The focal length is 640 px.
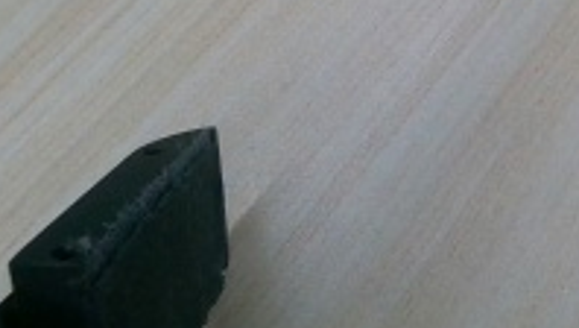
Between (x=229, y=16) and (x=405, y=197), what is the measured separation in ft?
0.171

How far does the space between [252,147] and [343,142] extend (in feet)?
0.053

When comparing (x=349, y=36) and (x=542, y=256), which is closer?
(x=542, y=256)

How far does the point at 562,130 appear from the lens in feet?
0.350

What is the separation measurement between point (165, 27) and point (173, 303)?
7.0 centimetres

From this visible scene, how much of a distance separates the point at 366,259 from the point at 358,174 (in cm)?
1.5

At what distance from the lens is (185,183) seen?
82mm

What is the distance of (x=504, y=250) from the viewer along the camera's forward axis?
0.100m

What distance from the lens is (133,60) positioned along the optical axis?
5.08 inches

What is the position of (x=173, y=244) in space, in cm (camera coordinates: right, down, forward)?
(-1.3, 0.9, 7.8)

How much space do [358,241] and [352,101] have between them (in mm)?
27

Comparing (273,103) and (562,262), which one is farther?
(273,103)

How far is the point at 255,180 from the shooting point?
11.4 centimetres

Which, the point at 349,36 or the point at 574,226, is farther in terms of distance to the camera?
the point at 349,36

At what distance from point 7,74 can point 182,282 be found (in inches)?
2.89

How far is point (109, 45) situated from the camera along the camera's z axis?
0.132 meters

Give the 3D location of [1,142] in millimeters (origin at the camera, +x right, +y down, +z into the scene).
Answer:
(-50, -4, 126)

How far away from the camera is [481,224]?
103 millimetres

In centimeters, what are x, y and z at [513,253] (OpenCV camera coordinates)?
(3.6, 1.5, 10.0)

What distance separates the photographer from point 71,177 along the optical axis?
0.121 meters

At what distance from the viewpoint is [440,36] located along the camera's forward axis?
11.9cm
